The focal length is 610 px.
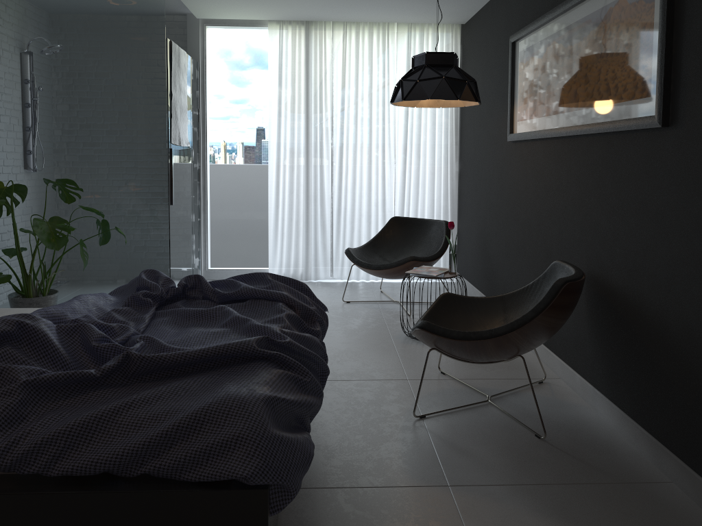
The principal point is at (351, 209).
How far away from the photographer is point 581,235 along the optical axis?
3.12 m

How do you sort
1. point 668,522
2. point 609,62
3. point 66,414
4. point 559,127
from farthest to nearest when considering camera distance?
point 559,127 > point 609,62 > point 668,522 > point 66,414

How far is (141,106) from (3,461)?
134 inches

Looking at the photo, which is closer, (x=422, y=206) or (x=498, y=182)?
(x=498, y=182)

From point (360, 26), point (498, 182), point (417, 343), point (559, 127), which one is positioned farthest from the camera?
point (360, 26)

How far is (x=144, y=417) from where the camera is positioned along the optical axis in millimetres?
1685

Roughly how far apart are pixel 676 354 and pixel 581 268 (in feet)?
2.88

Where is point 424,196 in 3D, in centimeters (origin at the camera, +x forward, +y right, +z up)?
(589, 72, 12)

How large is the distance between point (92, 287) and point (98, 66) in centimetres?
170

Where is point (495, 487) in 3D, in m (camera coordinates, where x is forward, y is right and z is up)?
(2.23, 0.53, -1.03)

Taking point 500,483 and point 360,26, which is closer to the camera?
point 500,483

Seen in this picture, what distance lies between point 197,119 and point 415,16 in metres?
2.23

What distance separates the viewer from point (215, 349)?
195 centimetres

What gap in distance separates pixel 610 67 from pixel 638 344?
125cm

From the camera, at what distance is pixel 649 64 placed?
2.46 m

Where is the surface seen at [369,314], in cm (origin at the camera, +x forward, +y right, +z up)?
(470, 14, -82)

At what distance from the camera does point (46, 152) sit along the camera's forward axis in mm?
4600

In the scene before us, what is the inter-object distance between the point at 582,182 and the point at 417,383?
1.36 meters

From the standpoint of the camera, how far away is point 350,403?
2.99 metres

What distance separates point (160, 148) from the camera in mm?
4636

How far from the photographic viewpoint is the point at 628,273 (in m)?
2.63

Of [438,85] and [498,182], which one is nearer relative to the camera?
[438,85]

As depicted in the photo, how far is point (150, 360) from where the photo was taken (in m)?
1.88
